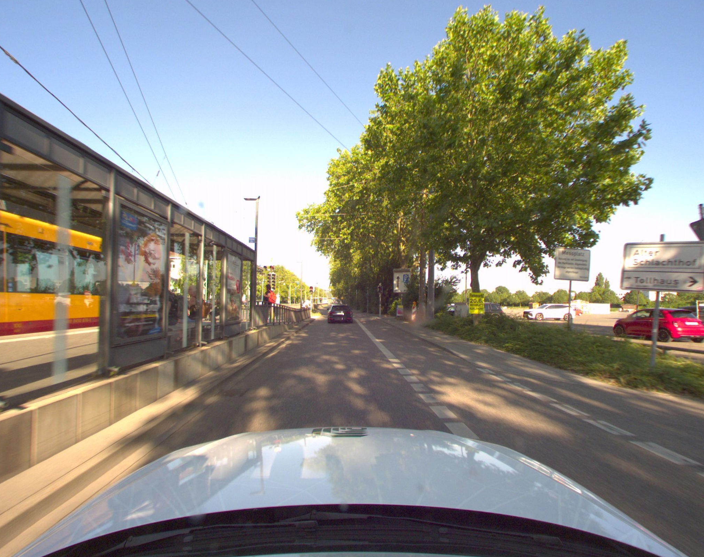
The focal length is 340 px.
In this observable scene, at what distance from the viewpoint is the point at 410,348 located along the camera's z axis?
11671mm

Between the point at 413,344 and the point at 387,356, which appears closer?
the point at 387,356

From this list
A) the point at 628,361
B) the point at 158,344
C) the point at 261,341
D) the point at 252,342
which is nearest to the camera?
the point at 158,344

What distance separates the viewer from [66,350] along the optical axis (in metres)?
3.31

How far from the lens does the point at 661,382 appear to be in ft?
22.2

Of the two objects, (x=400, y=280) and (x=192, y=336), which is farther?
(x=400, y=280)

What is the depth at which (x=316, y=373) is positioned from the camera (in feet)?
24.5

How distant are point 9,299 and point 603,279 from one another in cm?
1325

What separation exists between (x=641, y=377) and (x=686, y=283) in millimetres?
2030

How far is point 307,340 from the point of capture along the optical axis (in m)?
14.1

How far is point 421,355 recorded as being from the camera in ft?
33.1

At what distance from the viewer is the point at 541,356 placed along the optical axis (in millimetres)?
9315

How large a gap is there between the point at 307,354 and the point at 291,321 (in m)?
9.49

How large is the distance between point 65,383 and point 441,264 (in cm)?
1907

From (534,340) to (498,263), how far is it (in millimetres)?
10162

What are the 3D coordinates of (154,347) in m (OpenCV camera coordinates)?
(-3.04, 1.05, 4.96)

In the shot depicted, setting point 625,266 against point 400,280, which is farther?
point 400,280

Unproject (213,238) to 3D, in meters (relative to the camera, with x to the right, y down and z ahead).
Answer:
(-3.10, -0.87, 7.42)

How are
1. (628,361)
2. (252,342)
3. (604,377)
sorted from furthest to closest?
(252,342) > (628,361) > (604,377)

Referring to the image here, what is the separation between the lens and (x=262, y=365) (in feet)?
27.8

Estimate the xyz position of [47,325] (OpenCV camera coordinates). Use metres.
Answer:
(-7.79, 1.19, 8.14)

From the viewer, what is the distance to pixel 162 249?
17.2 feet

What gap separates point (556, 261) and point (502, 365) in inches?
159
